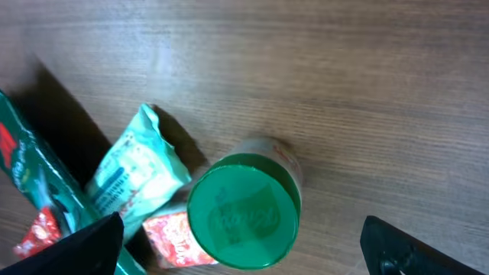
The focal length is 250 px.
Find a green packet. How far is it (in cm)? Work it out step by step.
Pixel: (141, 174)
Edges: (111, 147), (164, 202)
Size in the image = sqrt((164 - 111)**2 + (202 - 147)**2) = 76 px
Actual size ~ 6.9 cm
Depth = focal length * actual size / size in the image = 250 * 6.9 / 76 = 22.7 cm
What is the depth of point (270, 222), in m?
0.138
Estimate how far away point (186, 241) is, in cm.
22.2
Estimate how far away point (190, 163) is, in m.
0.240
